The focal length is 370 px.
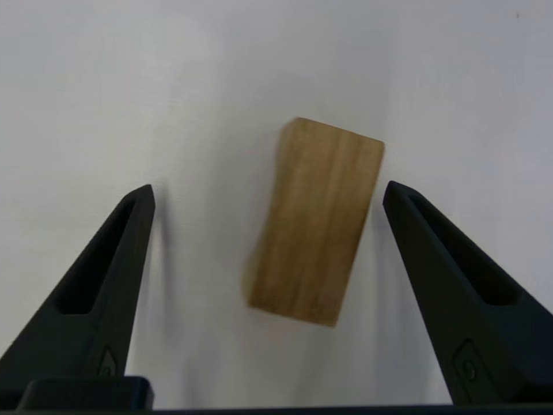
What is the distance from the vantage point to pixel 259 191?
13.3 cm

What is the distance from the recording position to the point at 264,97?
132 millimetres

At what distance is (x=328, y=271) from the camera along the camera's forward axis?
116mm

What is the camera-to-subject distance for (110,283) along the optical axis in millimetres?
77

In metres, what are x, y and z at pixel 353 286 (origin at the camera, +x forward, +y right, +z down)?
(0.142, 0.029, 0.030)

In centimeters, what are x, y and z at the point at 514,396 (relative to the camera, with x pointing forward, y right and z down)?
(6.6, 4.0, 3.2)

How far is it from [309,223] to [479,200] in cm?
7.6

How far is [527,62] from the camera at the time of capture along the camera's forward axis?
0.15 meters

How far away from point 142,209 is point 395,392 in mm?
119

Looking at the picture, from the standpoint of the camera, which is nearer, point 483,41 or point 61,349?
point 61,349

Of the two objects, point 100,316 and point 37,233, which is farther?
point 37,233

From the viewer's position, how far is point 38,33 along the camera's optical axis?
0.12 meters

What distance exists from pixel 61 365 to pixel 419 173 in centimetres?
12.9

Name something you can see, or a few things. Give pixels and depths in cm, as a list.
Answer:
- arched building block (315,222): 11.5 cm

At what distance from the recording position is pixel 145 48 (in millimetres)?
123

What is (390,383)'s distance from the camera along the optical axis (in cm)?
14.6

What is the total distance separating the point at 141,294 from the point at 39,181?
2.06 inches

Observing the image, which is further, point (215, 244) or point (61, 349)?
point (215, 244)
